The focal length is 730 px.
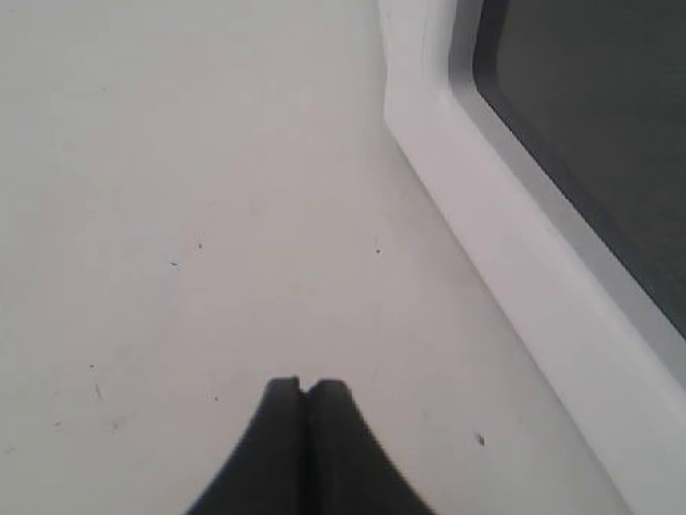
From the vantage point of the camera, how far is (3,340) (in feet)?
0.903

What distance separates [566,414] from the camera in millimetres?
270

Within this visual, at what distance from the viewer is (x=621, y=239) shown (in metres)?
0.229

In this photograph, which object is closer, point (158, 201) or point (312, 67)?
point (158, 201)

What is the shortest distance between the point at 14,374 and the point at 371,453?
8.36 inches

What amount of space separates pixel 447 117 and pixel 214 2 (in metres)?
0.256

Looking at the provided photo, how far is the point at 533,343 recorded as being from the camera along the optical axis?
279mm

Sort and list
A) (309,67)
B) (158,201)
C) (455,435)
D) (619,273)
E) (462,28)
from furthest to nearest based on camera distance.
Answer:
1. (309,67)
2. (158,201)
3. (462,28)
4. (455,435)
5. (619,273)

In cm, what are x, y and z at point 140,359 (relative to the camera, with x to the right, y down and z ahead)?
(-7.7, 3.9, 27.3)

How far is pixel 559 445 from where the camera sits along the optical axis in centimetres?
26.0

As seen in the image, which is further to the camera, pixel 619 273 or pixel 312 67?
pixel 312 67

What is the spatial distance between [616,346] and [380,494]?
159mm

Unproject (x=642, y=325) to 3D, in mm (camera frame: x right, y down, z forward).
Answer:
(85, 19, 218)

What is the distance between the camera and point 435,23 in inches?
11.89

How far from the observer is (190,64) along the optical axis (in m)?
0.433

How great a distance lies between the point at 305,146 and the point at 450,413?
17.1cm

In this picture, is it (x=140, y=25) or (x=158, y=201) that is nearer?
(x=158, y=201)

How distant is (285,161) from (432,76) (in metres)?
0.091

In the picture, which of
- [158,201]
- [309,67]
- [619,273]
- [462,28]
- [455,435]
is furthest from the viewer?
[309,67]

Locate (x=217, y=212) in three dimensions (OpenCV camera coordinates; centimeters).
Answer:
(-5.9, -2.1, 33.7)

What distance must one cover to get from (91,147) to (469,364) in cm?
21.9

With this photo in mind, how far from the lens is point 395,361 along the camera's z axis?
28.1cm

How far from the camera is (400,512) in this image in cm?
8.0
